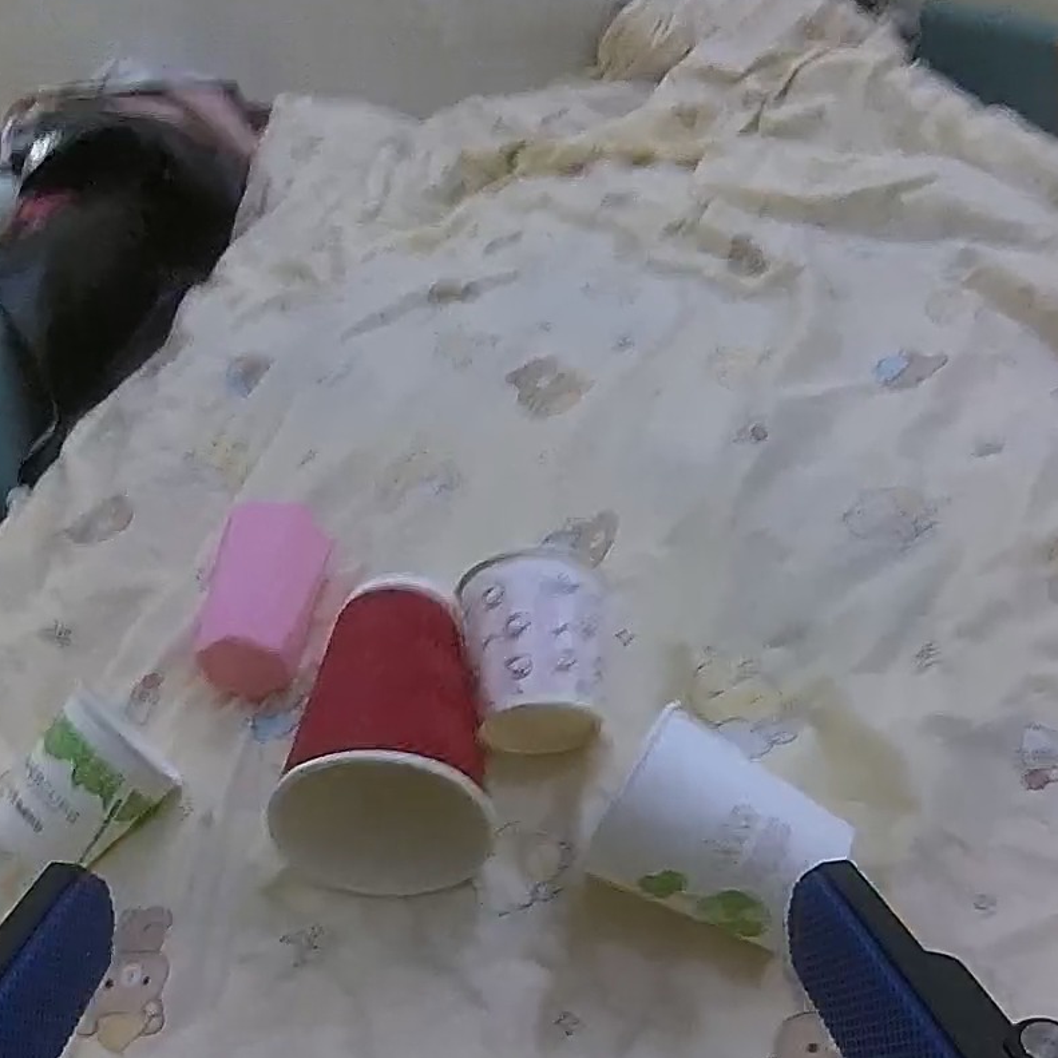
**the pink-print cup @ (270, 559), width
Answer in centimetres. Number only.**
5.7

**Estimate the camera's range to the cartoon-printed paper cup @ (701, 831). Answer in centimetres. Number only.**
25.0

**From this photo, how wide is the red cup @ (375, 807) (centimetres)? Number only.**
7.4

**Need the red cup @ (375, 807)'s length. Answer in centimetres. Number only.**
12.8

